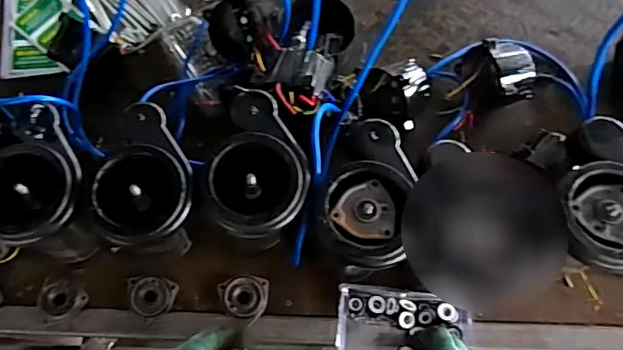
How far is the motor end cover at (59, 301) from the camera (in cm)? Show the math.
Edges: (36, 301), (88, 301)
True span ~ 7.1 cm
Span in the image = 88 - 36 = 52 px
Focal length ~ 520 px
Depth = focal length * true span / span in the image = 520 * 7.1 / 52 = 71.0 cm
